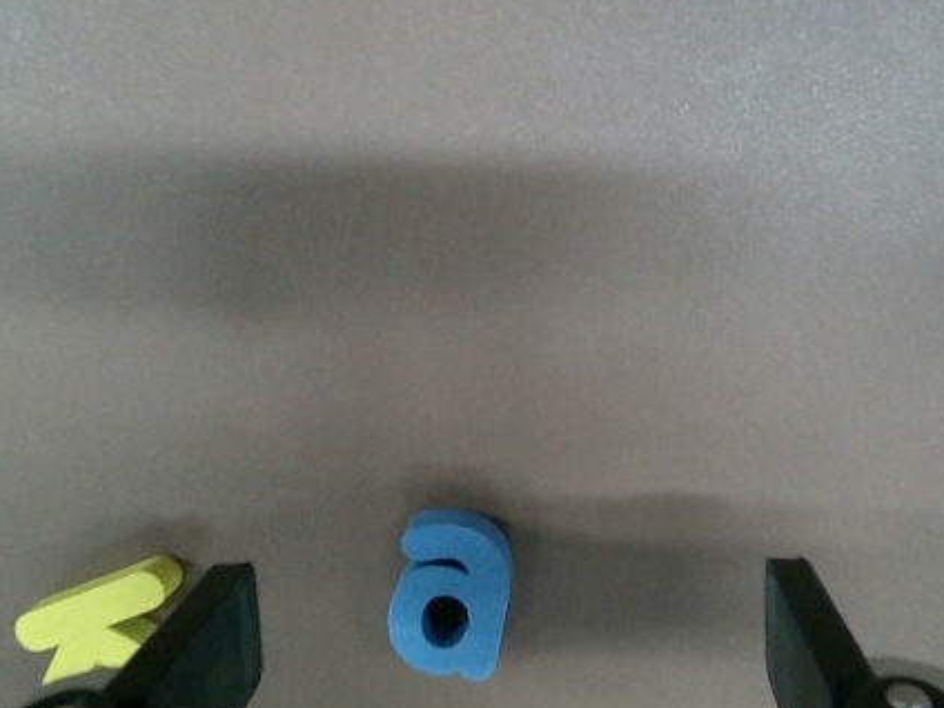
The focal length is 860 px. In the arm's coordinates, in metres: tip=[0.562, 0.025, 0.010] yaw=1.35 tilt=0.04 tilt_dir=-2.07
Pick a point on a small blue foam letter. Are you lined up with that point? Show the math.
Small blue foam letter: pixel (448, 604)
Going straight down, the gripper lands at: (519, 546)
Error right in the picture ≈ -0.016 m
Error up in the picture ≈ -0.016 m
Picture right, in the arm's axes = (cos(yaw), sin(yaw)) = (cos(1.35), sin(1.35)) = (0.219, 0.976)
Picture up, in the arm's axes = (-sin(yaw), cos(yaw)) = (-0.976, 0.219)
Move = error right × picture right + error up × picture up = -0.016 × (0.219, 0.976) + (-0.016) × (-0.976, 0.219) = (0.012, -0.019) m
Goal = tip + move = (0.562, 0.025) + (0.012, -0.019) = (0.574, 0.006) m
Distance to move = √(0.012² + (-0.019)²) = 0.022 m
Lined up (within 0.02 m)? 0.022 ≥ 0.02, so no
